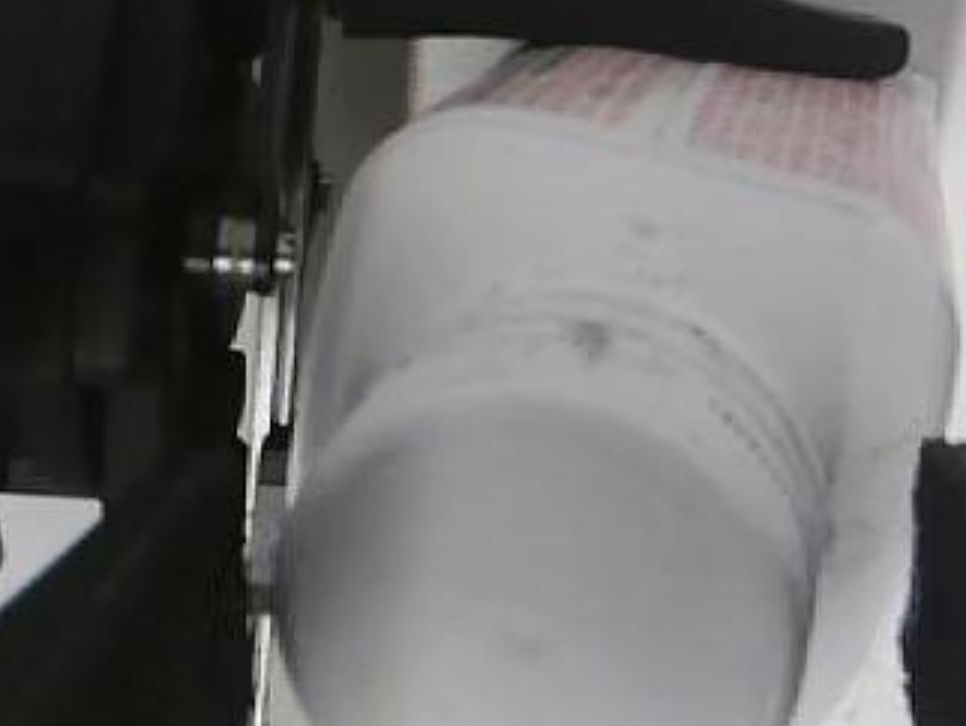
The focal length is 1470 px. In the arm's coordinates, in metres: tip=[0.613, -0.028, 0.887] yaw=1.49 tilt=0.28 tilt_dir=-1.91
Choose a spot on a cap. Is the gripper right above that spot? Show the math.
Cap: at (544, 619)
Where the gripper would land: (582, 556)
Gap right in the image ≈ 0.001 m
Gap up in the image ≈ 0.007 m (measured in the arm's xy plane; from this camera angle, the point appears below the landing spot)
Image right, in the arm's axes = (cos(yaw), sin(yaw)) = (cos(1.49), sin(1.49)) = (0.081, 0.997)
Image up, in the arm's axes = (-sin(yaw), cos(yaw)) = (-0.997, 0.081)
Move = gap right × image right + gap up × image up = 0.001 × (0.081, 0.997) + 0.007 × (-0.997, 0.081) = (-0.007, 0.002) m
Target = tip + move = (0.613, -0.028) + (-0.007, 0.002) = (0.606, -0.026) m
Distance to move = √((-0.007)² + 0.002²) = 0.007 m
Lined up (within 0.02 m)? 0.007 < 0.02, so yes
